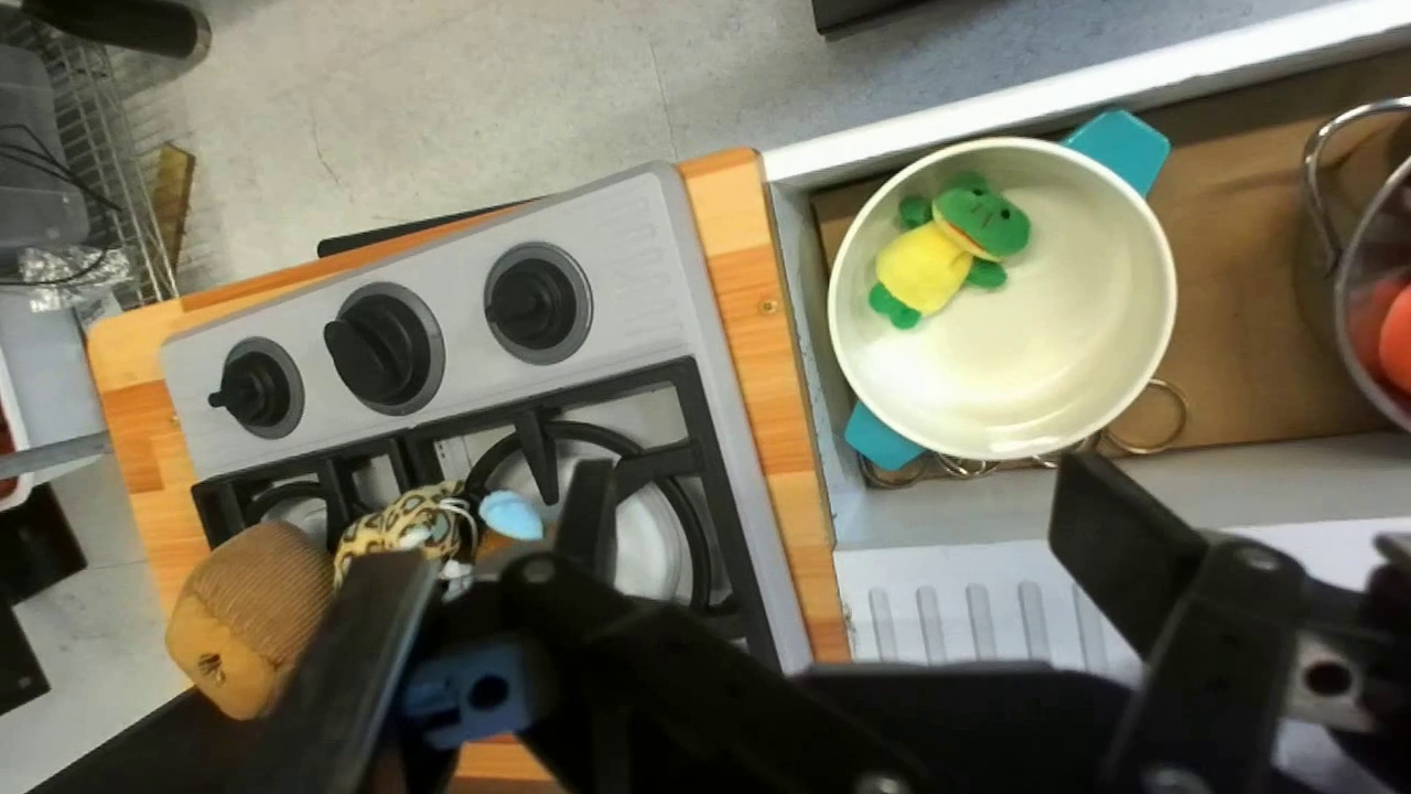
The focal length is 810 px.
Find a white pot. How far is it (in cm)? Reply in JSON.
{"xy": [1026, 375], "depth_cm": 36.0}
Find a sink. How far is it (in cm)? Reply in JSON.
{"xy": [938, 513], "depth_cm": 34.1}
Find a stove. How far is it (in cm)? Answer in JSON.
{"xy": [633, 254], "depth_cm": 31.3}
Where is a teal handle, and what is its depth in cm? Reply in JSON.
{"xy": [1119, 153], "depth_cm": 28.8}
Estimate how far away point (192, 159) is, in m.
1.173
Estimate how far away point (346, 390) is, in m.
0.367
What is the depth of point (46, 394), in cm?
100.4
